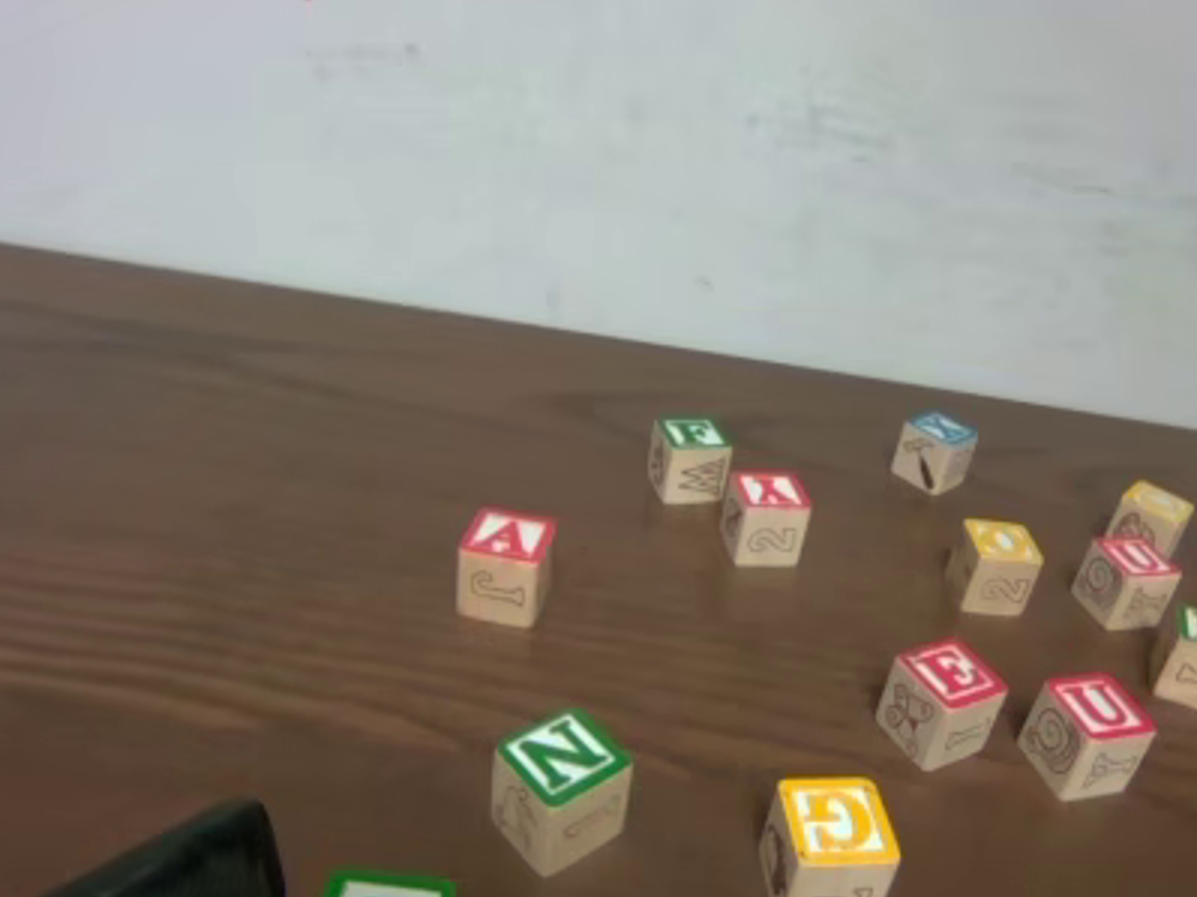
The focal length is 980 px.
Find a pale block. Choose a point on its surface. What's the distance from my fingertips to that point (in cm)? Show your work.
Where the fingertips would meet: pixel (736, 856), depth ≈ 9.5 cm
Pale block: pixel (940, 703), depth ≈ 32.7 cm
Ahead = object depth - fingertip depth = 32.7 - 9.5 = 23.2 cm
Right of the fingertips ≈ 6.6 cm
Down from the fingertips ≈ 3.1 cm
Total distance = sqrt(ahead^2 + right^2 + down^2) = sqrt(23.2^2 + 6.6^2 + 3.1^2) = 24.3 cm
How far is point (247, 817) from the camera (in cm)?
9.1
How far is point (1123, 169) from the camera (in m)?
0.575
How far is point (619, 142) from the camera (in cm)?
55.9
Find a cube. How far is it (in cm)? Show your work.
Location: (562, 766)
Edges: (496, 823), (627, 757)
Apparent size = sqrt((627 - 496)^2 + (823 - 757)^2) = 147 px
Actual size ≈ 4.3 cm
Distance from the camera = focal length * actual size / apparent size = 980 * 4.3 / 147 = 28.7 cm
